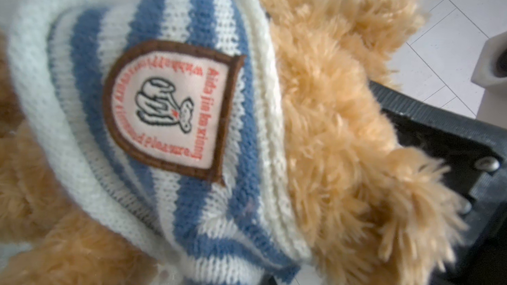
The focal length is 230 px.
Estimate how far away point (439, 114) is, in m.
0.103
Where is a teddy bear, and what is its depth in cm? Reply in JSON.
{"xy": [171, 129], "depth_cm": 6.1}
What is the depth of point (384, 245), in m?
0.065
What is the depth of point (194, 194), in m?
0.065
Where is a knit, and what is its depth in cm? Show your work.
Pixel: (224, 230)
Edges: (70, 195), (280, 107)
Size in the image = √((280 − 70)² + (195 − 107)²) = 228 px
True size ≈ 6.5 cm
Depth = focal length × true size / size in the image = 230 × 6.5 / 228 = 6.6 cm
